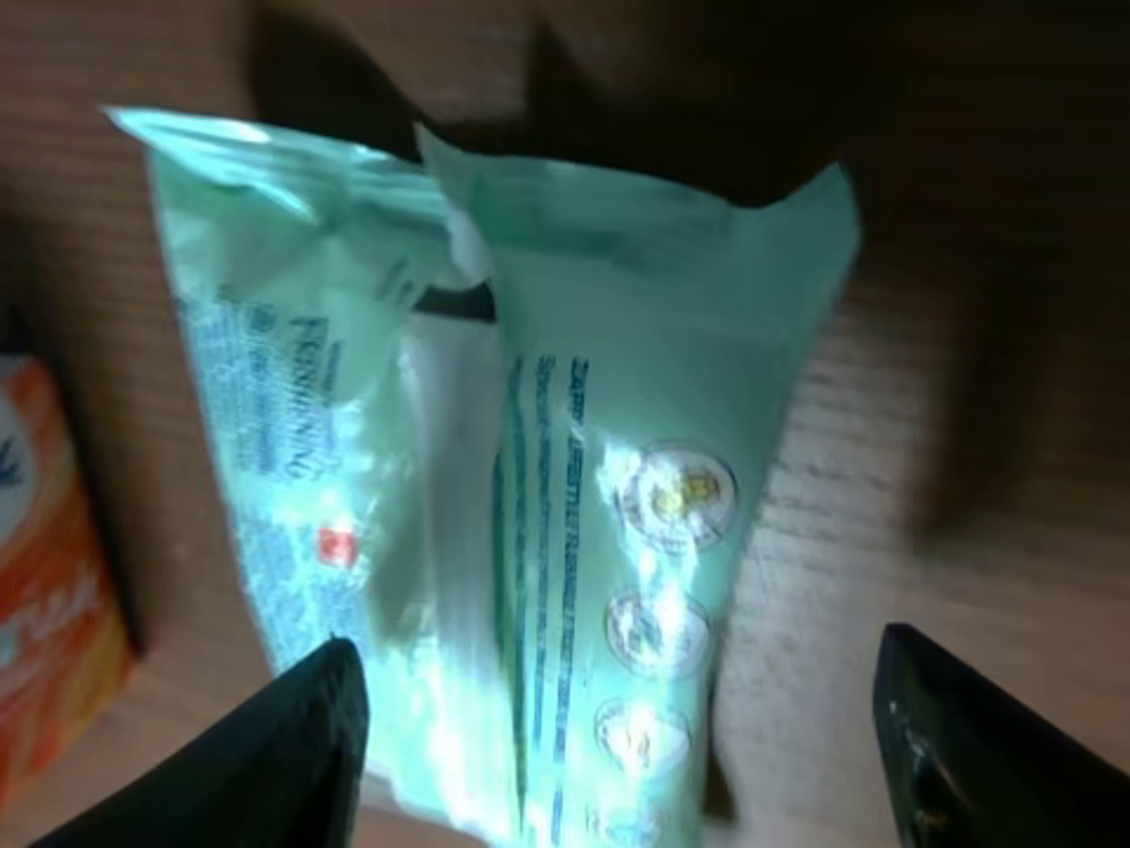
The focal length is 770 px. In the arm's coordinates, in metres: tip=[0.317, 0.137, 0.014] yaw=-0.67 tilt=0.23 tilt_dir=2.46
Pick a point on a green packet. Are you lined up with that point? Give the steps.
Green packet: pixel (347, 380)
Where the gripper would land: (606, 694)
Offset right in the picture ≈ -0.029 m
Offset up in the picture ≈ 0.040 m
Picture right, in the arm's axes = (cos(yaw), sin(yaw)) = (cos(-0.67), sin(-0.67)) = (0.784, -0.621)
Picture up, in the arm's axes = (-sin(yaw), cos(yaw)) = (0.621, 0.784)
Move = offset right * picture right + offset up * picture up = -0.029 * (0.784, -0.621) + 0.040 * (0.621, 0.784) = (0.002, 0.049) m
Target = tip + move = (0.317, 0.137) + (0.002, 0.049) = (0.319, 0.186) m
Distance to move = sqrt(0.002^2 + 0.049^2) = 0.049 m
Lined up (within 0.02 m)? 0.049 >= 0.02, so no
